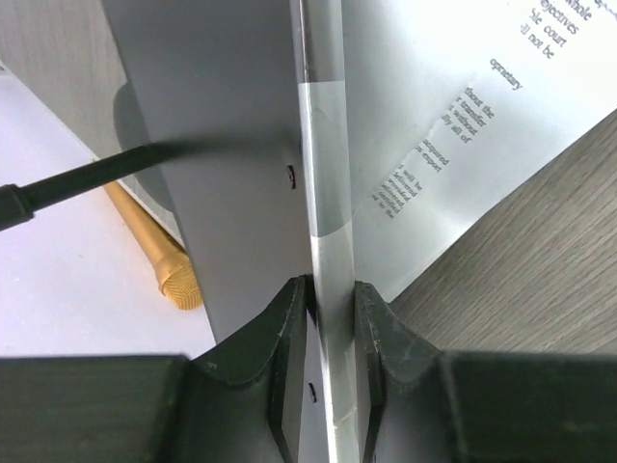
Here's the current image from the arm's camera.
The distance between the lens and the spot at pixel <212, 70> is 20.1cm.
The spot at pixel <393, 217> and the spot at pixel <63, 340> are 35.8cm apart.
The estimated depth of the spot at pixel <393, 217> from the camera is 18.8cm.
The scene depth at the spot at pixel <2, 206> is 25.8cm.
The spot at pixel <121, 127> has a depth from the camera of 34.2cm.
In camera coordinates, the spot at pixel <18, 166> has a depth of 50.1cm.
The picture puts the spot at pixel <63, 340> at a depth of 40.0cm.
